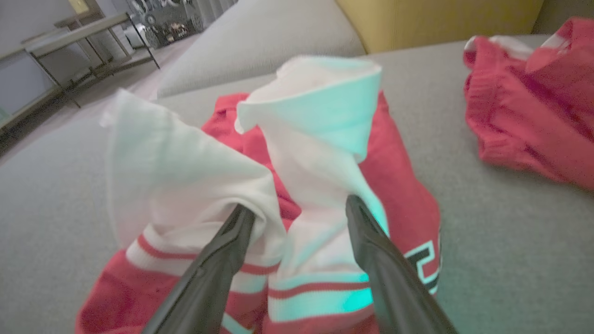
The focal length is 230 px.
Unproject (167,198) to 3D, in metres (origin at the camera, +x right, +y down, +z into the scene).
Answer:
(-0.054, 0.005, 0.095)

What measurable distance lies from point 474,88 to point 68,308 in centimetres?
33.9

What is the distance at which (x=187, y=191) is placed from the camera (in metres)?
0.097

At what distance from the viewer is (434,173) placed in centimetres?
16.5

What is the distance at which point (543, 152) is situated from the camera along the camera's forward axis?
13.7 cm

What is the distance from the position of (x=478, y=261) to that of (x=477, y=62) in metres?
0.145

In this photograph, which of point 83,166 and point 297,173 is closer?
point 297,173

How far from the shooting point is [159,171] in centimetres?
9.0

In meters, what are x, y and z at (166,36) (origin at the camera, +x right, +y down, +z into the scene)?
(-1.591, -1.819, 2.710)

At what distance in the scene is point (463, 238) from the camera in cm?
13.4

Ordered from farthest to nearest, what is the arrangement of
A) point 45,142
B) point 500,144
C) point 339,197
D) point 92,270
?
point 45,142, point 92,270, point 500,144, point 339,197

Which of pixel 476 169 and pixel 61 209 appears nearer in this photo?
pixel 476 169

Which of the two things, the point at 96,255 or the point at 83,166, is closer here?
the point at 96,255

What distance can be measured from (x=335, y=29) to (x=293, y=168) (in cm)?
61.5

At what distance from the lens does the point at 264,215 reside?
100mm

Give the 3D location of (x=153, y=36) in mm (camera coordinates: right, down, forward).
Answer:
(-1719, -1783, 2654)

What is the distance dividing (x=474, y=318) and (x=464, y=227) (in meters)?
0.051

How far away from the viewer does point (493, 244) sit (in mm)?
129

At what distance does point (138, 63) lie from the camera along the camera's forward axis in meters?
2.117

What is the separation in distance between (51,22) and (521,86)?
3709 mm

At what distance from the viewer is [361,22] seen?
0.575 m

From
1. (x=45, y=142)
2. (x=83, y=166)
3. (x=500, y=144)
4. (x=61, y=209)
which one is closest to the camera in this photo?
(x=500, y=144)

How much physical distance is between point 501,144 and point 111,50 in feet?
11.953
